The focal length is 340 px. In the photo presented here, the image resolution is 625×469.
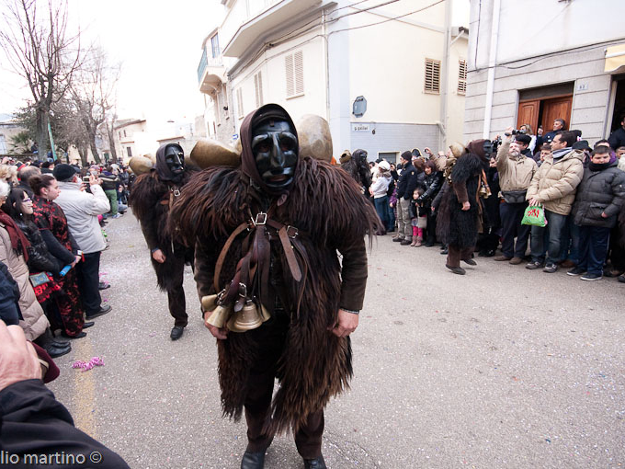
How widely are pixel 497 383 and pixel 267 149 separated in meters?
2.63

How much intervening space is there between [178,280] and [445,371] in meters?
2.77

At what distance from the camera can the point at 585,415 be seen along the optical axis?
7.89ft

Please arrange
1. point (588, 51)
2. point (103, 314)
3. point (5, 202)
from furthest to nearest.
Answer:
point (588, 51), point (103, 314), point (5, 202)

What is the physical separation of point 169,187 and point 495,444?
138 inches

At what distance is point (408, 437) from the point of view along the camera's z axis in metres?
2.29

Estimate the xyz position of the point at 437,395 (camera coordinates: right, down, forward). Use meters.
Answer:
(0.98, 1.27, 2.67)

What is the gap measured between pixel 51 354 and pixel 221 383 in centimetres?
265

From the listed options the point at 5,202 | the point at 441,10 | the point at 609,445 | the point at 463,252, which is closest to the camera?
the point at 609,445

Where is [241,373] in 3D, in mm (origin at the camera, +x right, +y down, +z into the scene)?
(-393, 769, 1886)

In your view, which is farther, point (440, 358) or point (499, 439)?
point (440, 358)

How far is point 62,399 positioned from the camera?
9.34ft

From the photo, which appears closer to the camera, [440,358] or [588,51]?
[440,358]

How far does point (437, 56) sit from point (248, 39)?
8.29 meters

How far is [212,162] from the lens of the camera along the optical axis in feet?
6.05

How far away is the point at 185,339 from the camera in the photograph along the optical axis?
12.1 ft

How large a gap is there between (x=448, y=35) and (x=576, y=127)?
8.42m

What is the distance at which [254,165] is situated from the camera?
1.61 metres

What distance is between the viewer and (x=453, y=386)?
2.76 metres

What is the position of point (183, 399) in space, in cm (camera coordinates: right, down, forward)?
(-104, 133, 276)

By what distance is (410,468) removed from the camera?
81.4 inches

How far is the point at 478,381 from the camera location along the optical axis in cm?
281

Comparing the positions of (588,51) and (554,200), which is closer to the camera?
(554,200)
